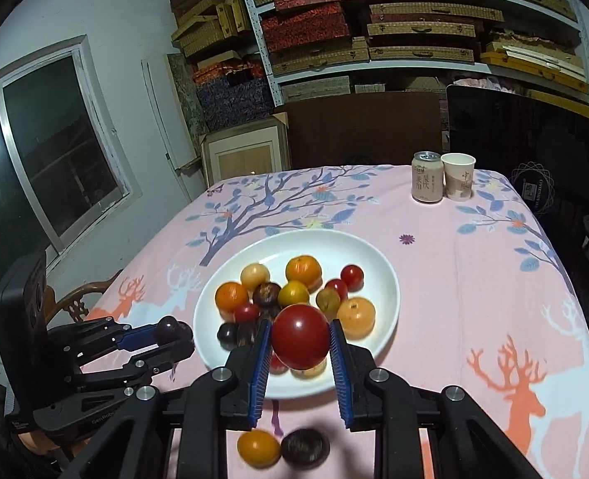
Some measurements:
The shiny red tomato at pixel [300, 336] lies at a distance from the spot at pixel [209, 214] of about 58.2cm.
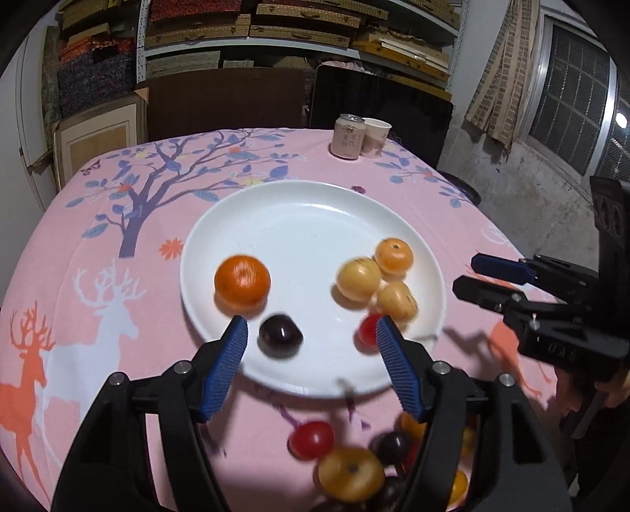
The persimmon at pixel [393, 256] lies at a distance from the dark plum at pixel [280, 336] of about 14.2cm.
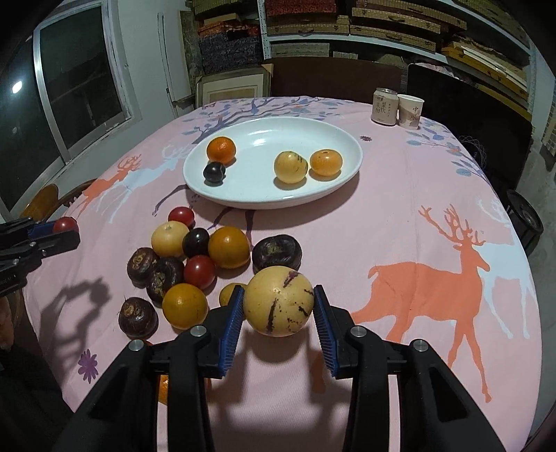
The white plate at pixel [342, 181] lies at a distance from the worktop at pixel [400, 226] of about 8.3cm.
